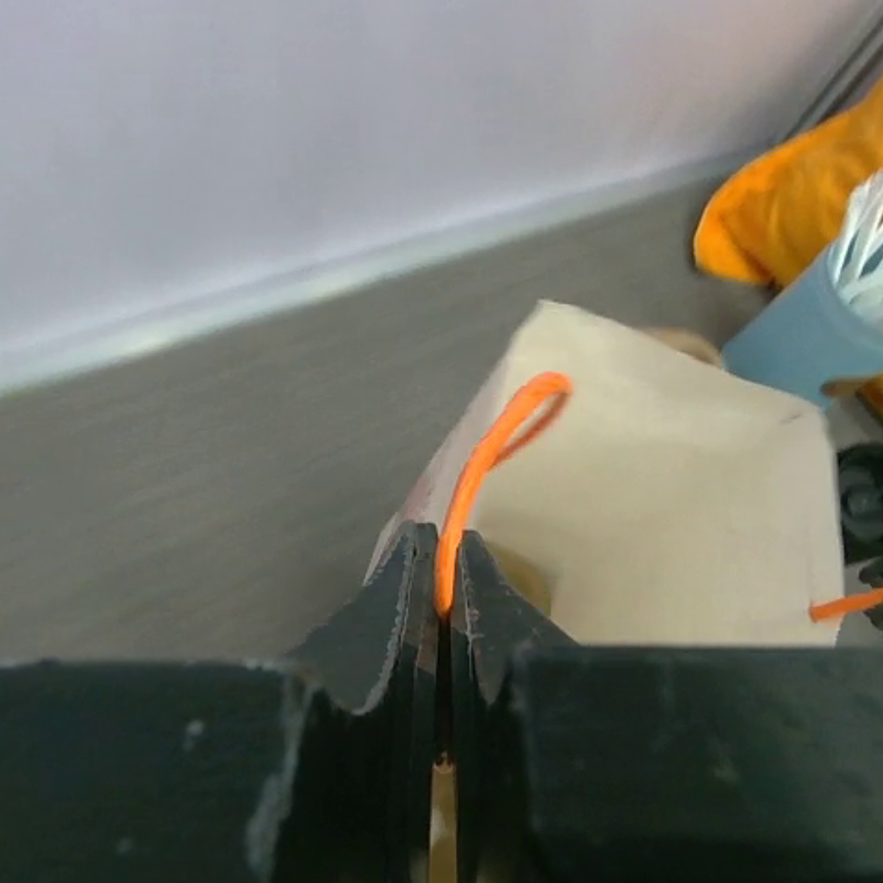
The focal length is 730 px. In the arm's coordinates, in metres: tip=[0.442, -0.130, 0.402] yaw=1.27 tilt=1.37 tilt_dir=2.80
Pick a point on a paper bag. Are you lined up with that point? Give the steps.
Paper bag: pixel (674, 501)
Where the gripper would land, going straight down: (324, 740)
Error right in the picture: about 0.120 m
Error up in the picture: about 0.066 m
Picture right, in the arm's axes = (cos(yaw), sin(yaw)) = (cos(1.27), sin(1.27)) = (0.296, 0.955)
Picture up, in the arm's axes = (-sin(yaw), cos(yaw)) = (-0.955, 0.296)
Move = error right * picture right + error up * picture up = 0.120 * (0.296, 0.955) + 0.066 * (-0.955, 0.296) = (-0.028, 0.134) m
Target = tip + move = (0.442, -0.130) + (-0.028, 0.134) = (0.414, 0.004) m
Distance to move = sqrt((-0.028)^2 + 0.134^2) = 0.137 m
Lined up (within 0.02 m)? 0.137 >= 0.02, so no
